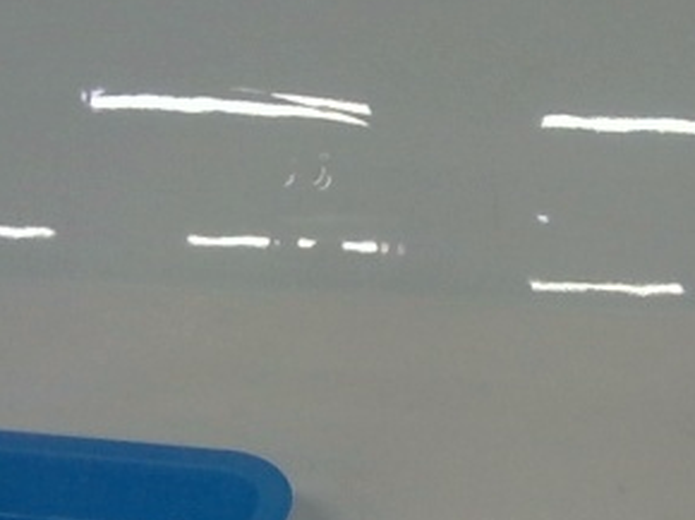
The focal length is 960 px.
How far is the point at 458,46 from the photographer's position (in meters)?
0.63

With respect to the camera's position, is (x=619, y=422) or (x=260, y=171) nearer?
(x=619, y=422)

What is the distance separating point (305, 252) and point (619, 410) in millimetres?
243

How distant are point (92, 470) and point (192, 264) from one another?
0.25m

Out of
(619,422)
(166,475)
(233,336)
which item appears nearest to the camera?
(166,475)

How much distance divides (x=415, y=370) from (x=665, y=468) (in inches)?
6.08

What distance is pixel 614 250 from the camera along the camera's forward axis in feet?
2.02

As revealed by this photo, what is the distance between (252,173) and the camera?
2.144ft

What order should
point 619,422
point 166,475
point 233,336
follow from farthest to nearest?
1. point 233,336
2. point 619,422
3. point 166,475

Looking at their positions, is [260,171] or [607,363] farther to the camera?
[260,171]

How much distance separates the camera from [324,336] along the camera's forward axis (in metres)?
0.59

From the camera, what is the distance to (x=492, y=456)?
0.47 metres

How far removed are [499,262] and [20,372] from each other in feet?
0.95

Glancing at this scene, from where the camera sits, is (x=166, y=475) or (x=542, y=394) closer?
(x=166, y=475)

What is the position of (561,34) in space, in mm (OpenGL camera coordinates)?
(138, 144, -623)

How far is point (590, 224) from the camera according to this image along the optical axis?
2.032 ft

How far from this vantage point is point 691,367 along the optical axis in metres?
0.54

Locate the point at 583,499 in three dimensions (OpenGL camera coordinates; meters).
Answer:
(0.110, -0.112, -0.434)

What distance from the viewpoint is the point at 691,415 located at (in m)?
0.49

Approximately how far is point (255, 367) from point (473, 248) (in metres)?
0.17

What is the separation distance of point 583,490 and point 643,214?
238 millimetres

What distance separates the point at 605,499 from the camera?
43.3 cm

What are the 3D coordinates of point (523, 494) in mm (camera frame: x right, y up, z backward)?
(82, -111, -440)
